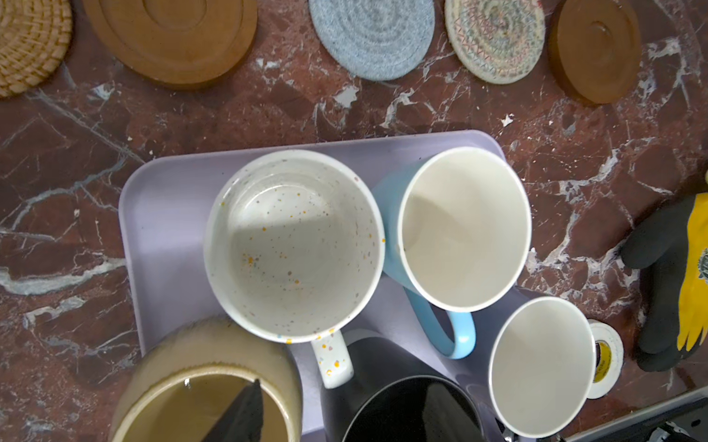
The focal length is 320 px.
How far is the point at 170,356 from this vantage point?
0.160 meters

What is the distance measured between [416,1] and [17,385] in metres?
0.395

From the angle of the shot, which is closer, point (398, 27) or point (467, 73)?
point (398, 27)

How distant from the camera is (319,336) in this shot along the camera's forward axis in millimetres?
161

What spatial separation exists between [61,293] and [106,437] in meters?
0.101

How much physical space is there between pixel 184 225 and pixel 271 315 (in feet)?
0.353

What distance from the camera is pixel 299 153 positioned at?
0.506 ft

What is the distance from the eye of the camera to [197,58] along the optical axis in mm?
220

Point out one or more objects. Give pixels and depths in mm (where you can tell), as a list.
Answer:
- black mug [402, 441]
- tray [167, 188]: 221 mm
- cream mug [197, 432]

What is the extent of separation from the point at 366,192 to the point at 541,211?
0.238 m

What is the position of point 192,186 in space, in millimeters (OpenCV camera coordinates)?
(-118, -23, 226)

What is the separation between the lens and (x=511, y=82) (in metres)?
0.302

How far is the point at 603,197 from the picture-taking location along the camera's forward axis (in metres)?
0.344

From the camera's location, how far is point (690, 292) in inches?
13.41

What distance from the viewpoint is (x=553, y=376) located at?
24.1 cm

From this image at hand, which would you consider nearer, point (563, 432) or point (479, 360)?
point (479, 360)

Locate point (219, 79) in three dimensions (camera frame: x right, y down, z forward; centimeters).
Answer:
(-9.7, -9.6, 22.6)

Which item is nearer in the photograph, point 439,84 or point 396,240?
point 396,240
